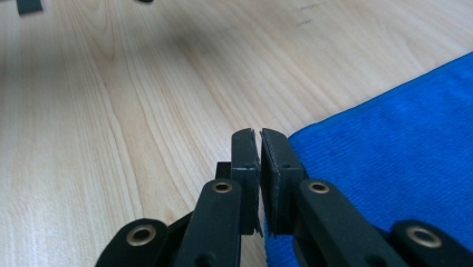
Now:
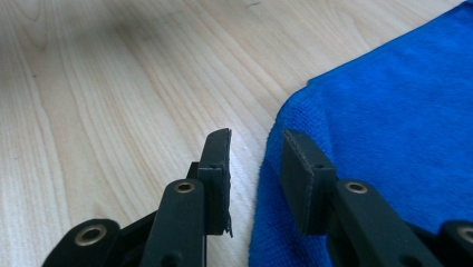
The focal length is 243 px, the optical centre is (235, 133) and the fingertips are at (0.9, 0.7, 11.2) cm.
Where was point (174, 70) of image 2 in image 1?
[233, 84]
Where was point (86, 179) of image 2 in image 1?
[157, 185]
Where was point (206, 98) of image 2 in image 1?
[265, 113]
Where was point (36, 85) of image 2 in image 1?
[107, 93]
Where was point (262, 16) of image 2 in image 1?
[314, 34]
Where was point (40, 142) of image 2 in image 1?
[114, 147]
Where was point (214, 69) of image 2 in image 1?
[271, 84]
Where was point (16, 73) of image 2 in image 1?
[89, 81]
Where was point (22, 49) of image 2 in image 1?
[94, 58]
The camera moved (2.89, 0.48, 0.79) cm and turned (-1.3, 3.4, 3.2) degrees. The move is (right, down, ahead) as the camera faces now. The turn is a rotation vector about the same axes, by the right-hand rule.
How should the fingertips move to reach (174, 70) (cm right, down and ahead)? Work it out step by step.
In image 1: (233, 84)
Lens distortion: small
With the camera's turn undone = (233, 84) rotated by (1.3, -3.4, -3.2) degrees = (216, 79)
Disparity in x = 216 − 174 = 42 px
Pixels from centre = 216 − 235 = -19 px
Depth = (focal length × move right − pixels from centre × move ahead) ÷ disparity = (243 × 2.89 − (-19) × 0.79) ÷ 42 = (702.27 − (-15.01)) ÷ 42 = 717.28 ÷ 42 = 17.1 cm
Right of the camera = (x − centre x) × depth ÷ focal length = (174 − 235) × 17.1 ÷ 243 = -4.3 cm
Down from the camera = (y − centre y) × depth ÷ focal length = (70 − 133) × 17.1 ÷ 243 = -4.4 cm
Offset = (right, down, depth) − fingertips = (-4.3, -4.4, 17.1) − (0.9, 0.7, 11.2) = (-5.2, -5.1, 5.9) cm
Is that point where the fingertips would close? no
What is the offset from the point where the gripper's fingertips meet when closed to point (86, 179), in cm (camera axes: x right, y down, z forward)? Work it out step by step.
In image 1: (157, 185)
Lens distortion: small
With the camera's turn undone = (157, 185) rotated by (1.3, -3.4, -3.2) degrees = (144, 185)
Disparity in x = 144 − 86 = 58 px
Pixels from centre = 144 − 235 = -91 px
Depth = (focal length × move right − pixels from centre × move ahead) ÷ disparity = (243 × 2.89 − (-91) × 0.79) ÷ 58 = (702.27 − (-71.89)) ÷ 58 = 774.16 ÷ 58 = 13.3 cm
Right of the camera = (x − centre x) × depth ÷ focal length = (86 − 235) × 13.3 ÷ 243 = -8.2 cm
Down from the camera = (y − centre y) × depth ÷ focal length = (179 − 133) × 13.3 ÷ 243 = 2.5 cm
Offset = (right, down, depth) − fingertips = (-8.2, 2.5, 13.3) − (0.9, 0.7, 11.2) = (-9.1, 1.8, 2.1) cm
Is that point where the fingertips would close? no
